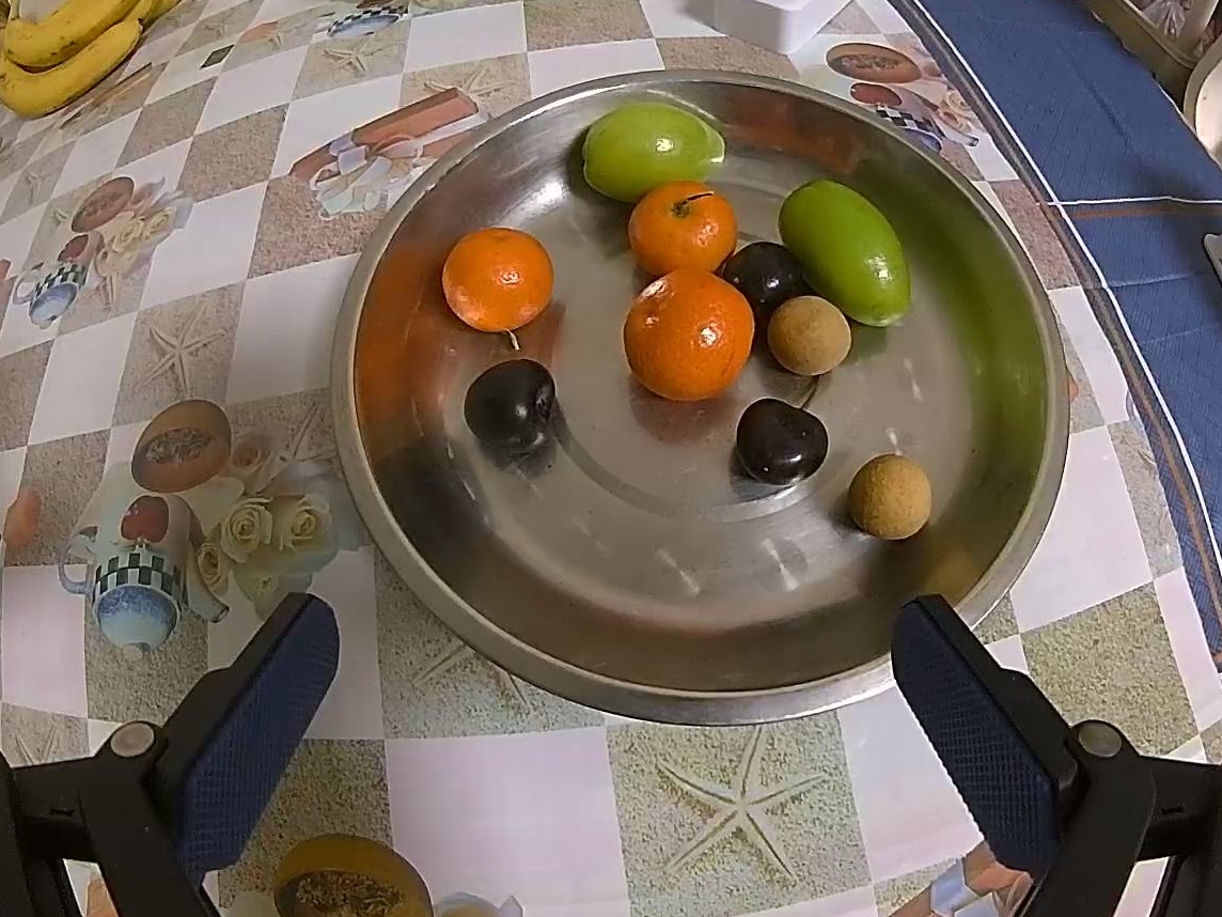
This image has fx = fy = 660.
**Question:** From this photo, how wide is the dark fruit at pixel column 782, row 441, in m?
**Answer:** 0.026 m

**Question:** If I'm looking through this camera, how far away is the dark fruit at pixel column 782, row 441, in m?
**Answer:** 0.180 m

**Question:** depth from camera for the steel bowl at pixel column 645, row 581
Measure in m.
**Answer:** 0.186 m

